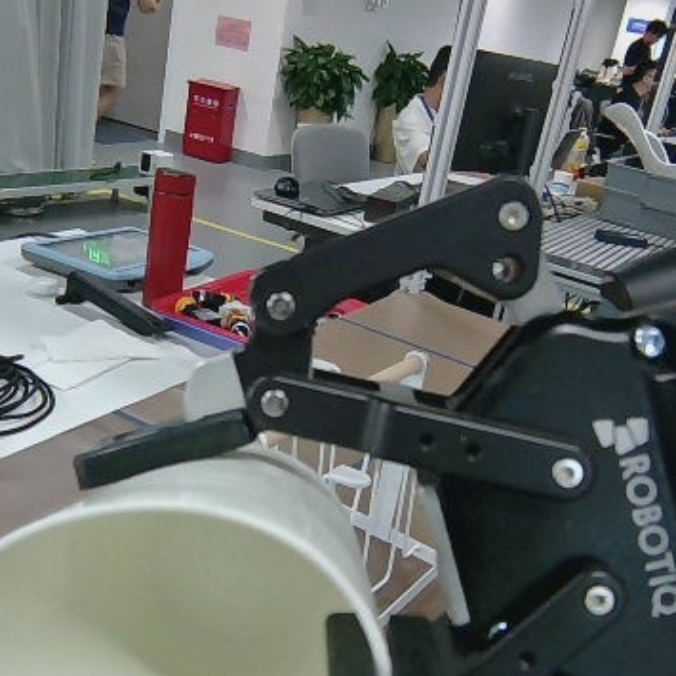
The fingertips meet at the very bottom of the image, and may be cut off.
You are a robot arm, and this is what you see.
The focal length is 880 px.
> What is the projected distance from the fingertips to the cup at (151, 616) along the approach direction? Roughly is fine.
Around 2 in forward.
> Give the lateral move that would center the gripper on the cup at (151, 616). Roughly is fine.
It comes to 2 in to the left.
